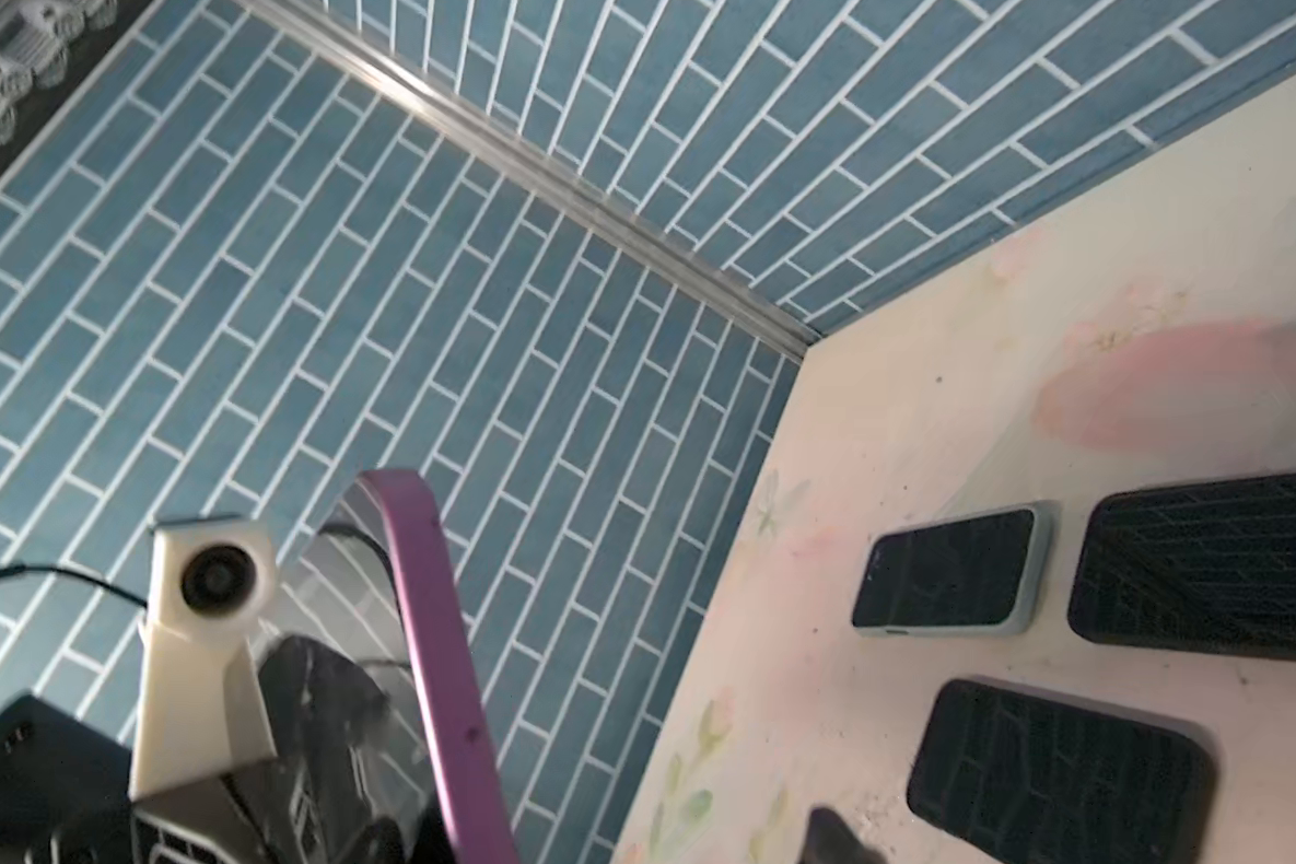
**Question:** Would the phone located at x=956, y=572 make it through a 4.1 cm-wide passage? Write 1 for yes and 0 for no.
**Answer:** 0

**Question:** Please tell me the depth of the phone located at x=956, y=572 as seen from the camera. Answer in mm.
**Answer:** About 462 mm

